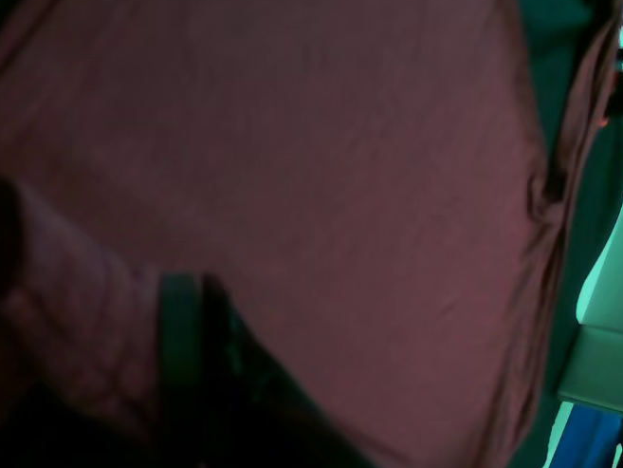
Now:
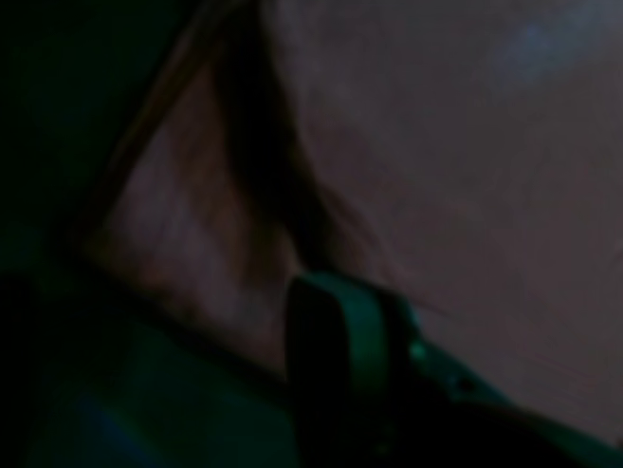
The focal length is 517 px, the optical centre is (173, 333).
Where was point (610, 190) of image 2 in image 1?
[444, 248]
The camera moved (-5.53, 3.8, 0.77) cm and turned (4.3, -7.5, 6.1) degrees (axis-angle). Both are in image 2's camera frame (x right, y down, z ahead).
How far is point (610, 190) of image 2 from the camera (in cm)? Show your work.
In image 1: (444, 248)
Lens distortion: too large to triangulate
Estimated depth ≈ 34.4 cm
